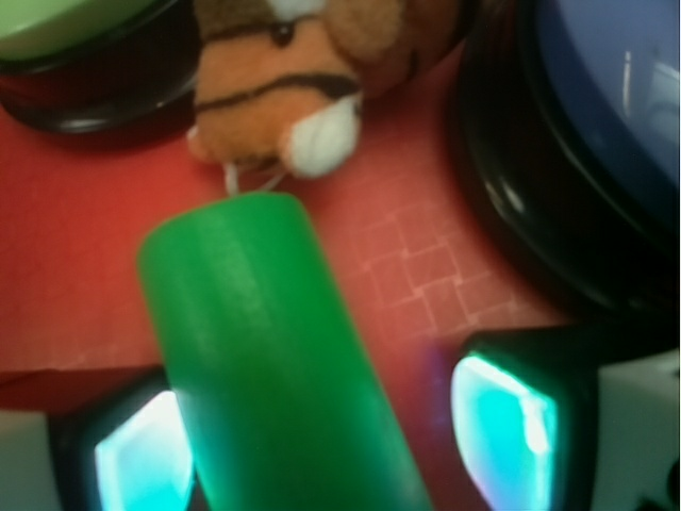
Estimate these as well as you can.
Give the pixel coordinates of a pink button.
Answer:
Not in frame.
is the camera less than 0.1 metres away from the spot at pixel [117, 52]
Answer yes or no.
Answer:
Yes.
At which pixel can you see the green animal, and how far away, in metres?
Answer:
No green animal in view.
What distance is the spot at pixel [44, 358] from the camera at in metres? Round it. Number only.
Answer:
0.07
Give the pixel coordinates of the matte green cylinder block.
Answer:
[276, 362]
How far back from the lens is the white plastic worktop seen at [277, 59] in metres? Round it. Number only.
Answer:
Not in frame.
